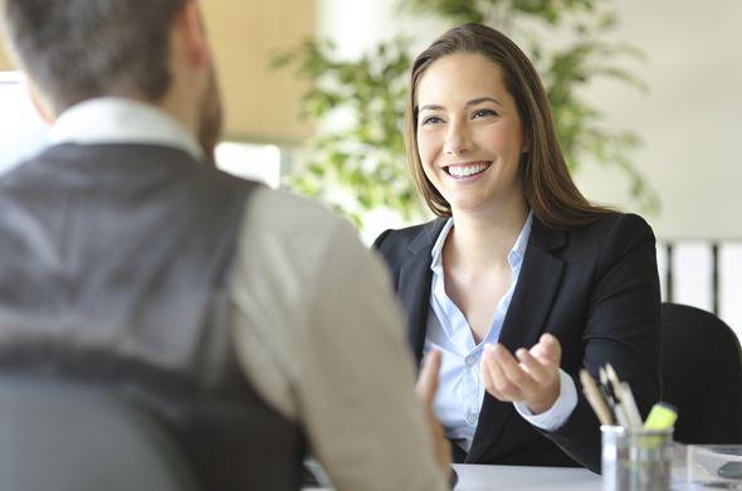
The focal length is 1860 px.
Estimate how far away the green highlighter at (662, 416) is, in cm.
155.6
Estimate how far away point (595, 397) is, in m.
1.570
